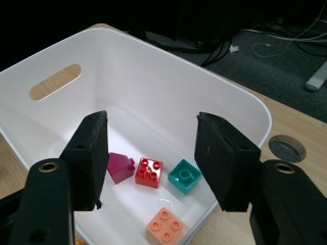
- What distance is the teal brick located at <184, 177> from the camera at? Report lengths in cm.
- 29.3 centimeters
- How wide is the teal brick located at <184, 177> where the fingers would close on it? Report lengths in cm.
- 3.2 centimeters
